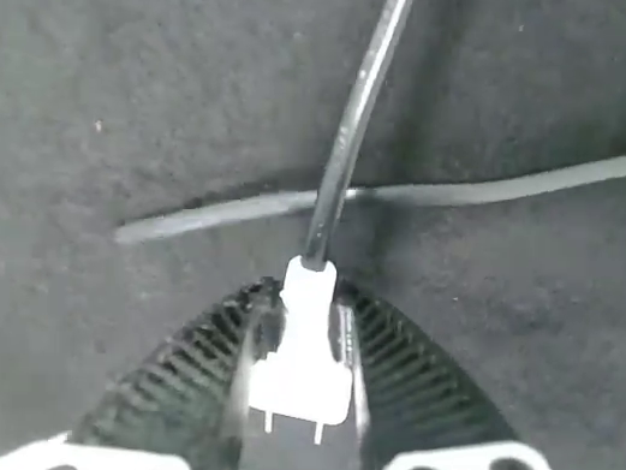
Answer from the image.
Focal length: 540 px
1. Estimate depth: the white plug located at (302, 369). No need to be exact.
13 cm.
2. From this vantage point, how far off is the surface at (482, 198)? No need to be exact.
14 cm.
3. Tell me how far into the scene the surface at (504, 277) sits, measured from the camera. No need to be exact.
15 cm.
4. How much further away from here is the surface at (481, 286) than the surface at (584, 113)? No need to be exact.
3 cm.
